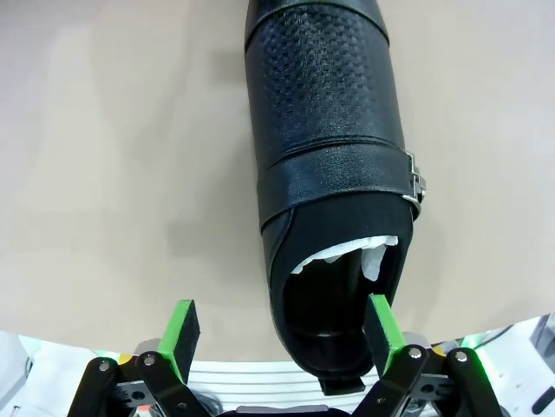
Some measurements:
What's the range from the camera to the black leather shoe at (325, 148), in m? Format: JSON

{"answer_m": 0.129}

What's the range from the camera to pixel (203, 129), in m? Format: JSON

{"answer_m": 0.195}

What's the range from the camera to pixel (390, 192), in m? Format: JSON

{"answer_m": 0.128}

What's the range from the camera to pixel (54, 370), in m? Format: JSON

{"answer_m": 0.358}

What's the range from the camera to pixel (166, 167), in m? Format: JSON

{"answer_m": 0.202}

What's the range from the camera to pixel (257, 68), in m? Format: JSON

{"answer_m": 0.148}

